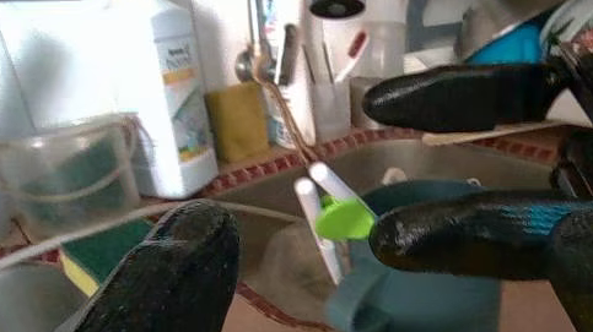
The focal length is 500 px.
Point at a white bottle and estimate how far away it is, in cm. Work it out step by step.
Pixel: (154, 43)
Opposite edges: (115, 88), (199, 74)
Size in the image = sqrt((199 - 115)^2 + (88 - 74)^2) = 85 px
Physical size: about 8.0 cm
Distance = focal length * physical size / size in the image = 500 * 8.0 / 85 = 47.1 cm
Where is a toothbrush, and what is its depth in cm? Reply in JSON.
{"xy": [361, 39], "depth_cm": 68.3}
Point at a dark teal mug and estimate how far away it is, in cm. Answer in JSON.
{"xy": [421, 330], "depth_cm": 23.3}
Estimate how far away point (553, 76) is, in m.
0.202
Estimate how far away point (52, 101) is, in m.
0.494
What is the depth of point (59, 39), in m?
0.487
